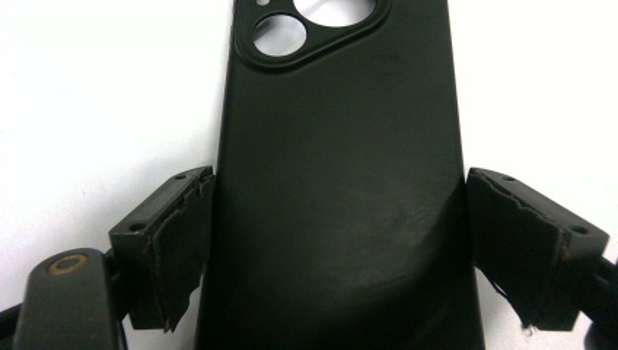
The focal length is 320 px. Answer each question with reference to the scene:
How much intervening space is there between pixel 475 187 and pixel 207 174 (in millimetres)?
71

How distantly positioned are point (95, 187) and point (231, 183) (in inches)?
2.06

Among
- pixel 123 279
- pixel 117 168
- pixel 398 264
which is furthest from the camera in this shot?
pixel 117 168

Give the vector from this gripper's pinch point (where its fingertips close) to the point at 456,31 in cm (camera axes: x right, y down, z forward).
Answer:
(4.7, -6.3, 0.7)

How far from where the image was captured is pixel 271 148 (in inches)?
3.44

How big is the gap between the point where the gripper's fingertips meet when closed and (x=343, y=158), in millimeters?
29

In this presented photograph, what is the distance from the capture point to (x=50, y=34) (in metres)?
0.120

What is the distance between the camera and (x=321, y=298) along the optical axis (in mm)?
78

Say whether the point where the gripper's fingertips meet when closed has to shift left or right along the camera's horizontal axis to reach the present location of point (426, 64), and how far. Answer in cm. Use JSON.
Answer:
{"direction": "right", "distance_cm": 2.6}

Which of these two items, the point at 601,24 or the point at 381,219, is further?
the point at 601,24

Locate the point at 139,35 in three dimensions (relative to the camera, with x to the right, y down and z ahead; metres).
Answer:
(-0.065, -0.053, 0.120)

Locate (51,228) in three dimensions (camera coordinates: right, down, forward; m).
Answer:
(-0.082, 0.017, 0.100)

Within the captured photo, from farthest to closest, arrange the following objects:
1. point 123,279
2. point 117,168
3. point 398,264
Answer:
point 117,168 > point 398,264 > point 123,279

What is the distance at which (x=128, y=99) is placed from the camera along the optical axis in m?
0.112

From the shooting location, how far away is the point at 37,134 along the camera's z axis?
4.27 inches

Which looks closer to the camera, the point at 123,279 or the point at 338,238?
the point at 123,279

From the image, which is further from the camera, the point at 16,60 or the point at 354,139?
the point at 16,60

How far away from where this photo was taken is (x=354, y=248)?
81 mm

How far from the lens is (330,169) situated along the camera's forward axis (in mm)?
86

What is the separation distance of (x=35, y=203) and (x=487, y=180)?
136mm

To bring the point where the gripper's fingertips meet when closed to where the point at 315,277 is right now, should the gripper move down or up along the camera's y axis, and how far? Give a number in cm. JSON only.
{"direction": "down", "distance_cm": 1.8}

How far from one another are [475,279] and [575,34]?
0.353 ft

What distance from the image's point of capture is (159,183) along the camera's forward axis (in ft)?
0.341

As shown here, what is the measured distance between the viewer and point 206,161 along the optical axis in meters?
0.106

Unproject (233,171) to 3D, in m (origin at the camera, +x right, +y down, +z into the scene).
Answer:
(-0.020, -0.001, 0.086)

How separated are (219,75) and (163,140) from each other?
31 millimetres
